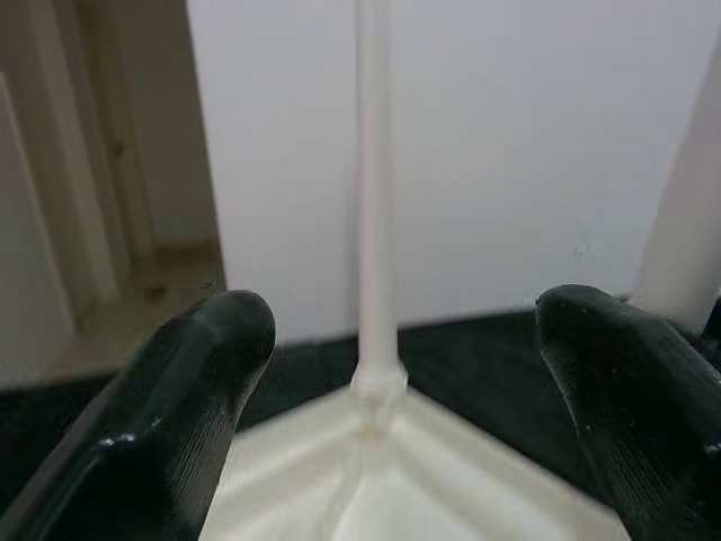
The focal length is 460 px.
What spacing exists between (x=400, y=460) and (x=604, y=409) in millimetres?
341

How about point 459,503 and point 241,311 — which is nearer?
point 241,311

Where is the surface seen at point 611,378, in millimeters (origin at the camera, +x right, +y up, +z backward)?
(39, -17, -72)

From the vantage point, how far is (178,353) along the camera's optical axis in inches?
2.64

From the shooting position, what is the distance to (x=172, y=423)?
0.060 metres

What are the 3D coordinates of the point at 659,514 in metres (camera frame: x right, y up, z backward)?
(0.041, -0.034, -0.064)

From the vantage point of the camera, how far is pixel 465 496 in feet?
1.136

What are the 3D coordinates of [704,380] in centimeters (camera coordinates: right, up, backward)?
(4.6, -1.5, -6.1)

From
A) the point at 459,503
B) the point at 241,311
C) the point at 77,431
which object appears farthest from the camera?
the point at 459,503

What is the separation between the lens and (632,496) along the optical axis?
6.9cm

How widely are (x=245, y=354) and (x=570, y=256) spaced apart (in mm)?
675

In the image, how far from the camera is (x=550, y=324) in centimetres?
9.3

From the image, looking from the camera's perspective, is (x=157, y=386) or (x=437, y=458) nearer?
(x=157, y=386)

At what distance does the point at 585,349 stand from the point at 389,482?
336 mm

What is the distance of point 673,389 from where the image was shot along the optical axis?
0.062m

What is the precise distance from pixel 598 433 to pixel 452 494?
311mm

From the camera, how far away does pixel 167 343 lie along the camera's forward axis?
69mm

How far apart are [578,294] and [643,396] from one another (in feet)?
0.089

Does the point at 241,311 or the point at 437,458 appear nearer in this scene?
the point at 241,311

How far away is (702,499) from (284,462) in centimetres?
36.3

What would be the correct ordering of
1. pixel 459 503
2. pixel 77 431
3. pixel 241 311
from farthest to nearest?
1. pixel 459 503
2. pixel 241 311
3. pixel 77 431

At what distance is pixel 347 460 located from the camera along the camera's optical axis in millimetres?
387

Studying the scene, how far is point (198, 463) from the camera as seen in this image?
0.069 meters
